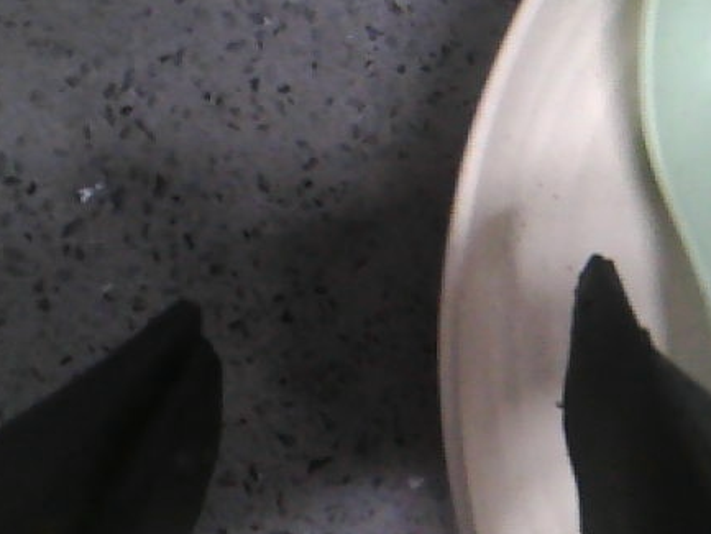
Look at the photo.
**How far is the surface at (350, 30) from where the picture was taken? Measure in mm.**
149 mm from the camera.

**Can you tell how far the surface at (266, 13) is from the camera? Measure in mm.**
The camera is 146 mm from the surface at (266, 13).

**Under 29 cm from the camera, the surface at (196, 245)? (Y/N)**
Y.

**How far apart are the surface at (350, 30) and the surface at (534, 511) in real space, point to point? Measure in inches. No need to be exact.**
~4 in

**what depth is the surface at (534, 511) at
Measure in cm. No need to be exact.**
Estimated at 15 cm.

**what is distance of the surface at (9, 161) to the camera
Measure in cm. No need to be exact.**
It's about 14 cm away.

